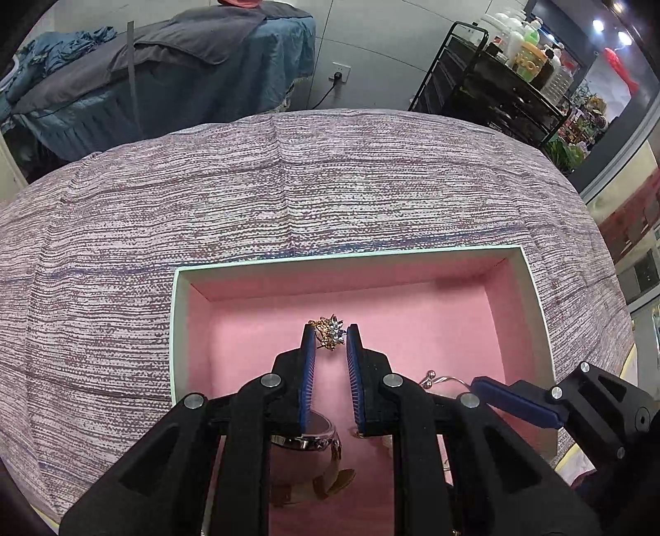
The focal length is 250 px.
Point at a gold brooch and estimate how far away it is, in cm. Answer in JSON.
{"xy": [328, 330], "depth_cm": 13.5}
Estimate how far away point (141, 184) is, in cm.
16.7
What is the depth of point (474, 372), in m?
0.140
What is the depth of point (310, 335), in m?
0.112
